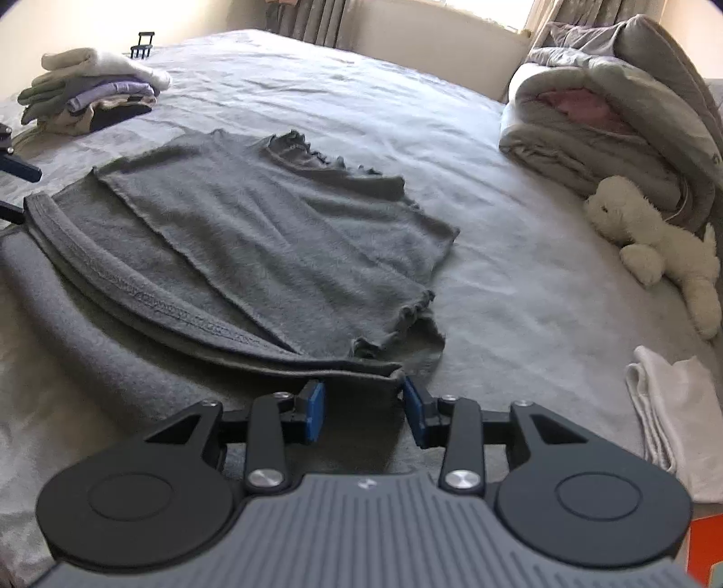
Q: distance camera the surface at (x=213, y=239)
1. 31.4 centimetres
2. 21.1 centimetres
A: 2
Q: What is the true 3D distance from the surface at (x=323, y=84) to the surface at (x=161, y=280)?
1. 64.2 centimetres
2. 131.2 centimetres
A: 1
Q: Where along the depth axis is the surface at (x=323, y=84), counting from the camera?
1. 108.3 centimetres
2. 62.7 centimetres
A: 2
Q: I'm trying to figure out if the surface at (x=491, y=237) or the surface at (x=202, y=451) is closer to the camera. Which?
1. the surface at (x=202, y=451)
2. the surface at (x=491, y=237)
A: 1
